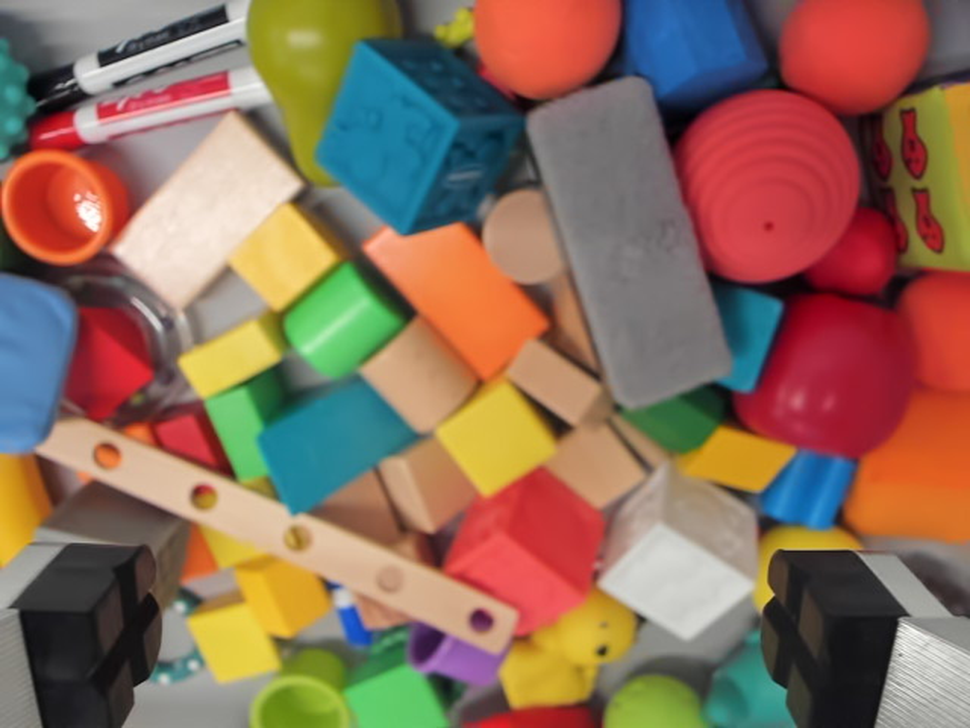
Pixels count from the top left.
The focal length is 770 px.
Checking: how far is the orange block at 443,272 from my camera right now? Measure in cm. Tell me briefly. Relative to the camera, the orange block at 443,272 sits at a depth of 37.3 cm.
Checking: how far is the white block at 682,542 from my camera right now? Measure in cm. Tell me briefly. Relative to the camera, the white block at 682,542 sits at a depth of 36.5 cm.
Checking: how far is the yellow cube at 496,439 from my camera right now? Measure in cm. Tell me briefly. Relative to the camera, the yellow cube at 496,439 sits at a depth of 37.5 cm.
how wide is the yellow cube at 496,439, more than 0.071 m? No.
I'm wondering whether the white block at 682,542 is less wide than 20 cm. Yes.
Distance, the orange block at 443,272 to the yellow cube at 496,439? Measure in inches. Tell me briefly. The distance from the orange block at 443,272 to the yellow cube at 496,439 is 3.4 in.
